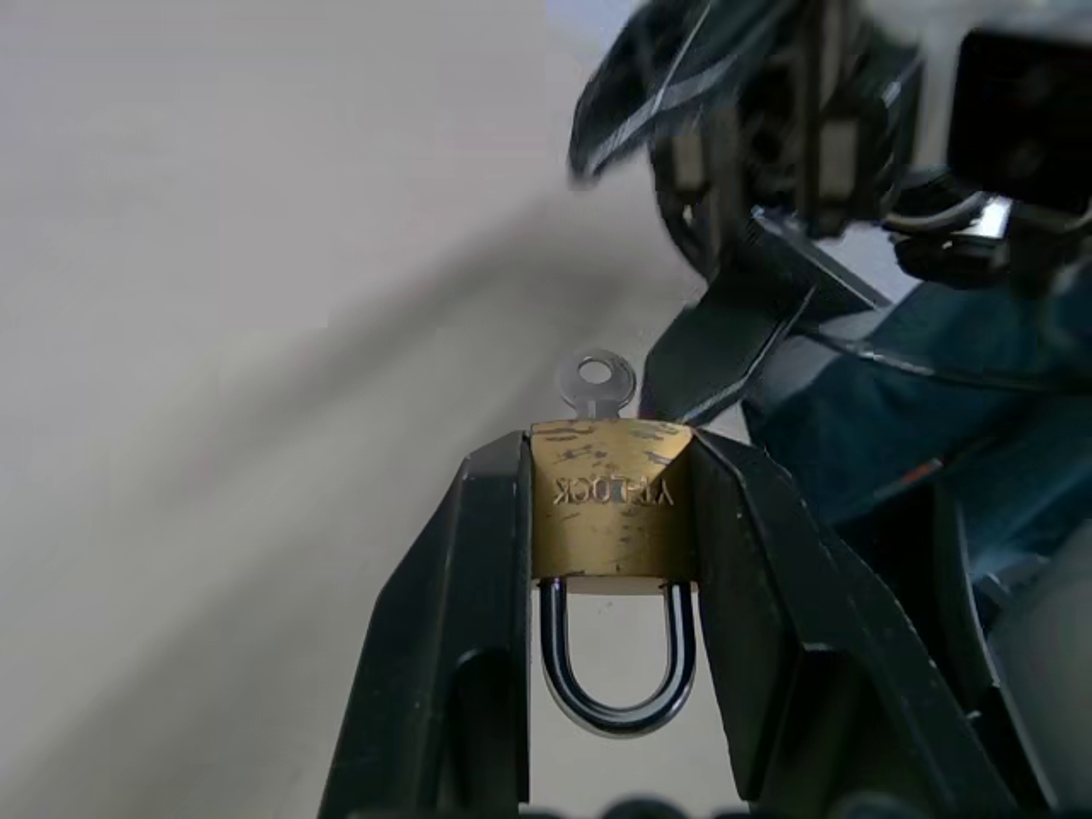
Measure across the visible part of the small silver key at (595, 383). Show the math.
True span ≈ 1.3 cm
Edge pixels: (558, 383), (635, 383)
Span in pixels = 635 − 558 = 77 px
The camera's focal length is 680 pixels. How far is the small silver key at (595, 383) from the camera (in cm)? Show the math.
Distance = focal length × true span ÷ span in pixels = 680 × 1.3 ÷ 77 = 11.5 cm
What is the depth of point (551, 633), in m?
0.09
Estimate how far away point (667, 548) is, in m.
0.09
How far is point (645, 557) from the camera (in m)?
0.09
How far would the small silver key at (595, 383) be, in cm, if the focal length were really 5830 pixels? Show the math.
Distance = focal length × true span ÷ span in pixels = 5830 × 1.3 ÷ 77 = 98.4 cm
